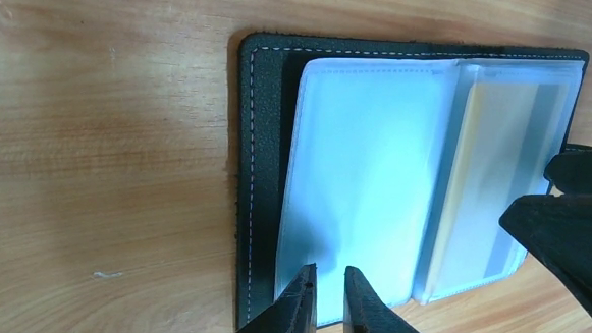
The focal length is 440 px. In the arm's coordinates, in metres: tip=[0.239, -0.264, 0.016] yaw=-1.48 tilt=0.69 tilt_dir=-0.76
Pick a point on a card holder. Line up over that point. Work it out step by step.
Card holder: at (356, 217)
Going straight down, the gripper lands at: (313, 260)
Gap right in the picture ~ 0.011 m
Gap up in the picture ~ 0.018 m
Picture right, in the arm's axes = (cos(yaw), sin(yaw)) = (cos(-1.48), sin(-1.48)) = (0.091, -0.996)
Picture up, in the arm's axes = (-sin(yaw), cos(yaw)) = (0.996, 0.091)
Move = gap right * picture right + gap up * picture up = 0.011 * (0.091, -0.996) + 0.018 * (0.996, 0.091) = (0.019, -0.009) m
Target = tip + move = (0.239, -0.264) + (0.019, -0.009) = (0.258, -0.273) m
Distance to move = sqrt(0.019**2 + (-0.009)**2) = 0.021 m
Lined up already (within 0.02 m)? 0.021 >= 0.02, so no
